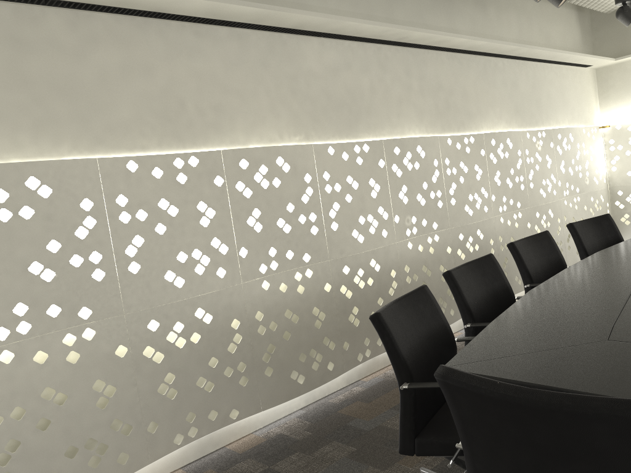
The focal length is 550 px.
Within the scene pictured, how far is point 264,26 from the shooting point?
281cm

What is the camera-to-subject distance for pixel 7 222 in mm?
1984

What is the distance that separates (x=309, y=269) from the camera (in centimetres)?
298

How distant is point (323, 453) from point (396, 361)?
0.99 meters

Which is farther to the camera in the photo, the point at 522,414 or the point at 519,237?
the point at 519,237

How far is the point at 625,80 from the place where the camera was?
5674 millimetres

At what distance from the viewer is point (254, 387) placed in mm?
2694

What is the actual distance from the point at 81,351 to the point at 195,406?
1.94 ft

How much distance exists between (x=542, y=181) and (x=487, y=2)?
62.2 inches

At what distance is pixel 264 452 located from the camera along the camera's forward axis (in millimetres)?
2508

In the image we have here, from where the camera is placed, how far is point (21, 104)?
6.87ft

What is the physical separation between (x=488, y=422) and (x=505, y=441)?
44 millimetres

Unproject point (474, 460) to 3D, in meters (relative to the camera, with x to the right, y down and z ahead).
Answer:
(0.33, 0.47, 1.15)

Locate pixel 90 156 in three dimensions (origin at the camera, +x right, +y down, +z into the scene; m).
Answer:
(-0.93, -0.33, 2.26)

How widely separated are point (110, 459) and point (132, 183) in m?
1.13

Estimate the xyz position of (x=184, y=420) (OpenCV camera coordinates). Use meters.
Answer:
(-0.59, 0.83, 2.45)

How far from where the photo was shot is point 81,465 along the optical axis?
2.12 meters

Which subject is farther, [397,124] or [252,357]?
[397,124]

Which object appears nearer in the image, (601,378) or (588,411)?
(588,411)

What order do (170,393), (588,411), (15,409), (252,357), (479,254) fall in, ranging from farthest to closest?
(479,254), (252,357), (170,393), (15,409), (588,411)

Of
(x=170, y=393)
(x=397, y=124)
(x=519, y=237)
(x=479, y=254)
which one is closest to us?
(x=170, y=393)

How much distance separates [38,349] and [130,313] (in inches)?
14.4

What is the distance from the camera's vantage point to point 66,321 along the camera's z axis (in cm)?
213
